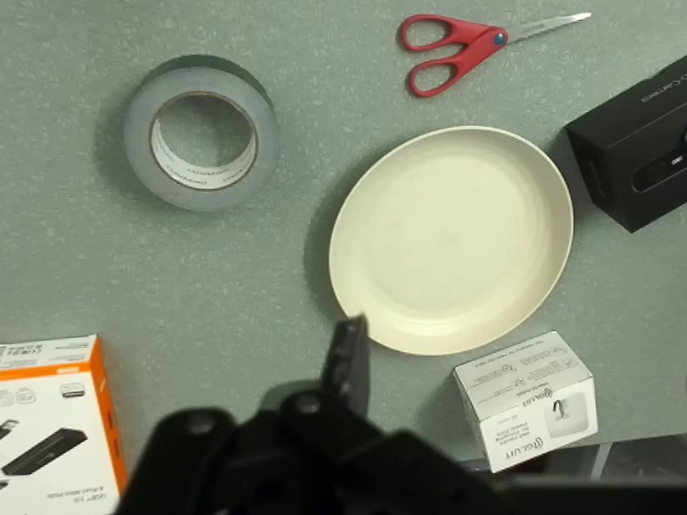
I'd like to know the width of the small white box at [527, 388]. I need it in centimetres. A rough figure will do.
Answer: 14 cm
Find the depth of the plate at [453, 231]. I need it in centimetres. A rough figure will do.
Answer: 62 cm
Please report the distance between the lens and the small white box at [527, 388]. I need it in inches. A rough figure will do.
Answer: 26 in
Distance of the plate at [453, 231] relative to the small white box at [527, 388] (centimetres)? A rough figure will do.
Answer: 19 cm
